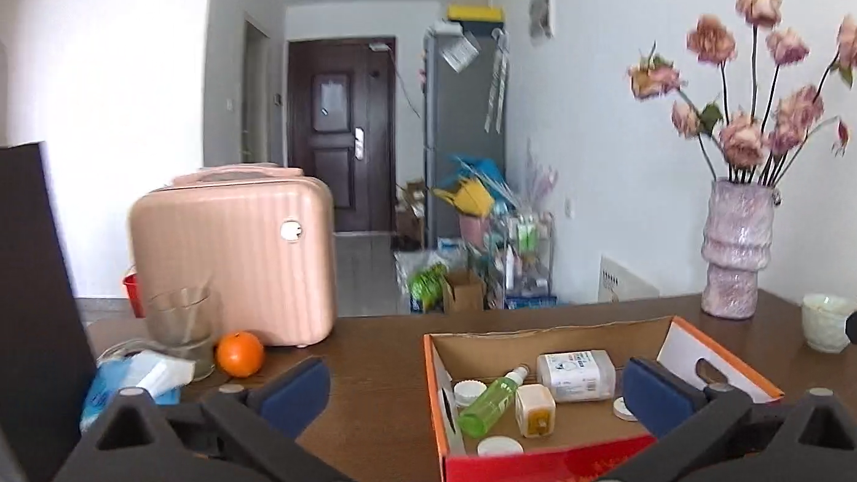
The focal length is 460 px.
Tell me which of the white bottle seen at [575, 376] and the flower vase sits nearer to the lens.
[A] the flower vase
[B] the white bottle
B
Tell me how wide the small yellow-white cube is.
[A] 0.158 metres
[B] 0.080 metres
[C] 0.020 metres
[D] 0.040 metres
D
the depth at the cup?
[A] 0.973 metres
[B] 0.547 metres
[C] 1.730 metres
B
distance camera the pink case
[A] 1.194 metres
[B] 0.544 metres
B
